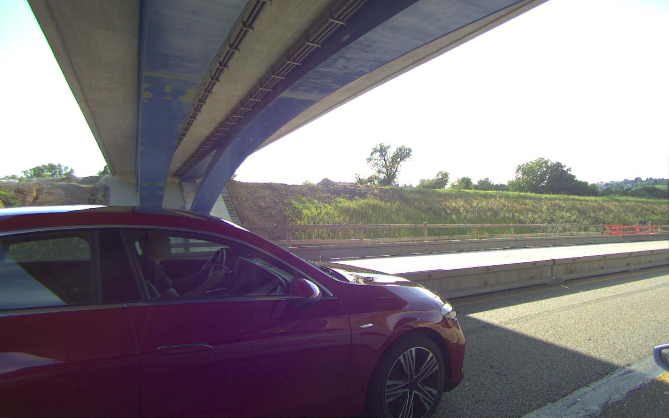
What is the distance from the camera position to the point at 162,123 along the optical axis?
18.4 meters

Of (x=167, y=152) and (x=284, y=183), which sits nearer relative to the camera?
(x=167, y=152)

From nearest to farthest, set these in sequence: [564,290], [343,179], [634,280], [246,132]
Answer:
[564,290] → [634,280] → [246,132] → [343,179]

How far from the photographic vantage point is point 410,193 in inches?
2538

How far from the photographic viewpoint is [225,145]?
23219 millimetres

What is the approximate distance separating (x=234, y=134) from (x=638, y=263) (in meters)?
19.7

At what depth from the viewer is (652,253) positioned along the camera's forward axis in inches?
422

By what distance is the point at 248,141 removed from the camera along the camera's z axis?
22882mm

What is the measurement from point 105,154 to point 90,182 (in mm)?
14448

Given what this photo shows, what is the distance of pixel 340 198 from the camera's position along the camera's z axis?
55.2 meters

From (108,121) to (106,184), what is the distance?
24.9 m

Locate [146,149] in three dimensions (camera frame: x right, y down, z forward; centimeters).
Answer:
(-1243, -389, 2233)

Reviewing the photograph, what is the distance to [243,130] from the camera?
68.0 ft

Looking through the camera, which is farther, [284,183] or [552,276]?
[284,183]

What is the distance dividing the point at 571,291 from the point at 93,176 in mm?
51324

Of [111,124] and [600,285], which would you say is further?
[111,124]

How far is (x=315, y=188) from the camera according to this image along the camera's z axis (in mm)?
56056

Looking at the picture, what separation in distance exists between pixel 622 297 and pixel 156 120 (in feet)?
64.4

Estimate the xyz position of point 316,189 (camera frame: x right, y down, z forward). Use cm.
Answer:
(-342, -344, 5582)

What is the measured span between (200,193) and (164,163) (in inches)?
352

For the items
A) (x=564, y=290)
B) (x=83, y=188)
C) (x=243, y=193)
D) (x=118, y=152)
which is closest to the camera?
(x=564, y=290)

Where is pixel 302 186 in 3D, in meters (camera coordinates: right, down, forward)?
(-5.49, -3.83, 55.25)

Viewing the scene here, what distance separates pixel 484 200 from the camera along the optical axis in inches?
2886
